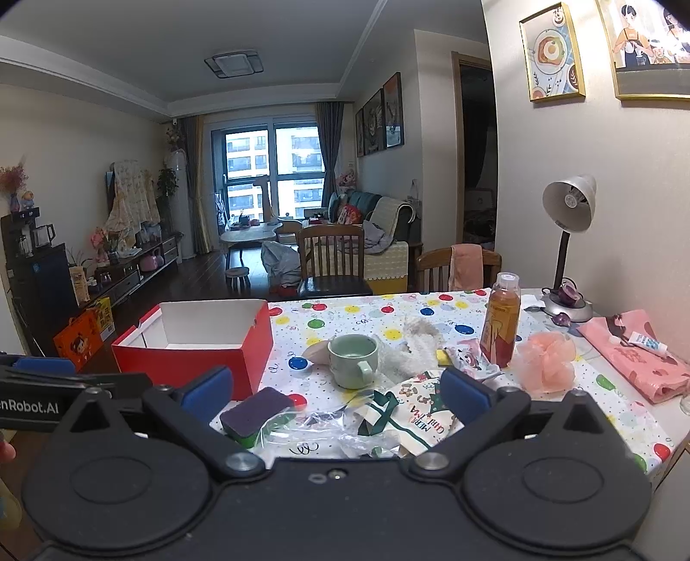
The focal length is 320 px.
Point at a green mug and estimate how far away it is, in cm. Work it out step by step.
Position in the image: (354, 360)
Edge pixels: (330, 361), (378, 361)
Size in the image = 378 - 330 = 48 px
True size: about 8.1 cm
Distance = focal length * true size / size in the image = 320 * 8.1 / 48 = 54.0 cm
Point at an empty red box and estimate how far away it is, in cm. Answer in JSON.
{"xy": [190, 367], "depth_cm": 48.8}
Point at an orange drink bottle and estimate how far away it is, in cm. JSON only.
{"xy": [503, 328], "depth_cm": 52.9}
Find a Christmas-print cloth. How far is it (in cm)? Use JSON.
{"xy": [418, 406], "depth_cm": 44.3}
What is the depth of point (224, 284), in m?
3.427
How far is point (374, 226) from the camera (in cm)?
237.1
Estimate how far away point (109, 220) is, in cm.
284.7
